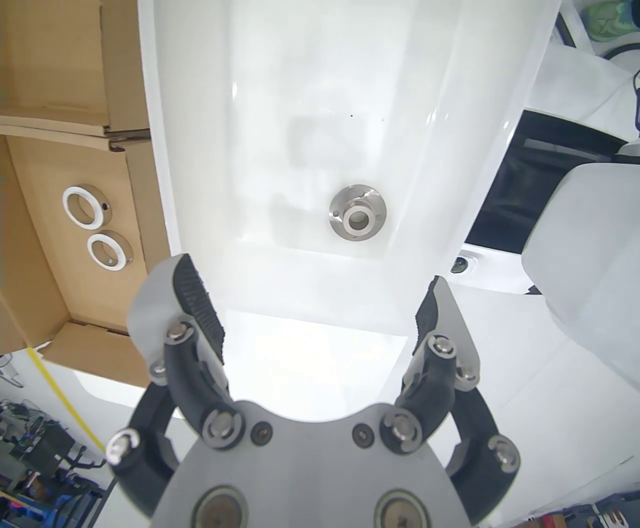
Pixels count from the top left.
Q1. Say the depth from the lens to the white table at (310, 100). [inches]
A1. 7.7

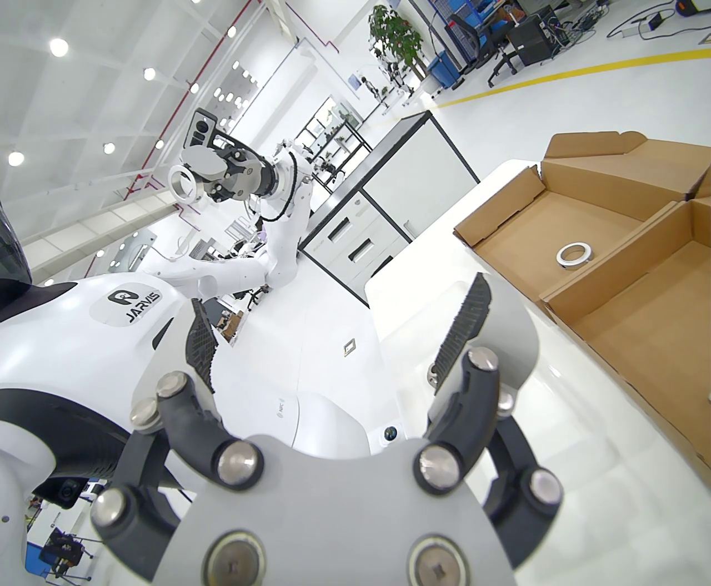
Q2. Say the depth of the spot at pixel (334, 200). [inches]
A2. 46.0

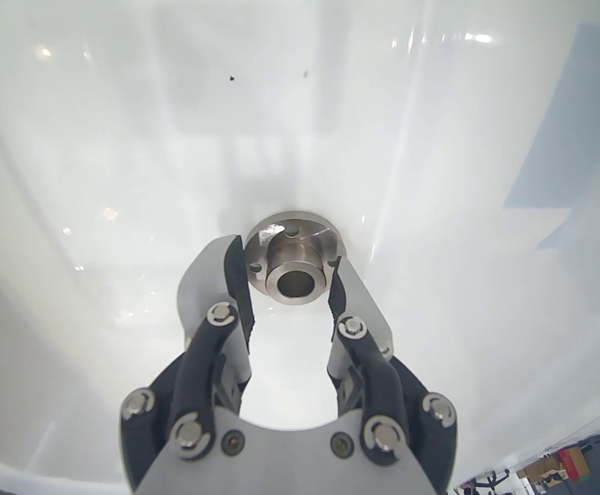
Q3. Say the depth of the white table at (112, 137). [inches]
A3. 4.1

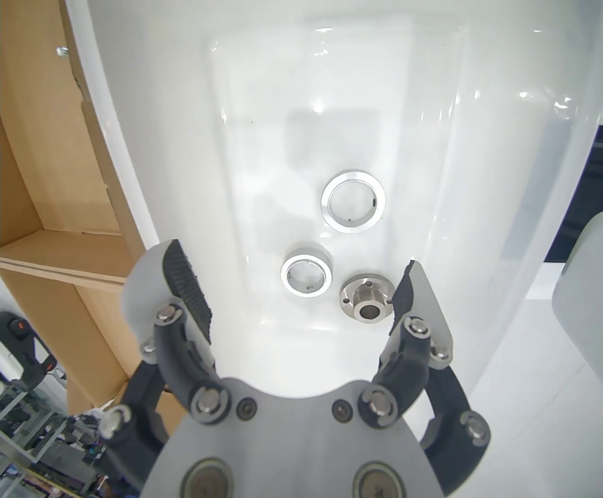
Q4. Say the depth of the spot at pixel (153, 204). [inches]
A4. 8.5

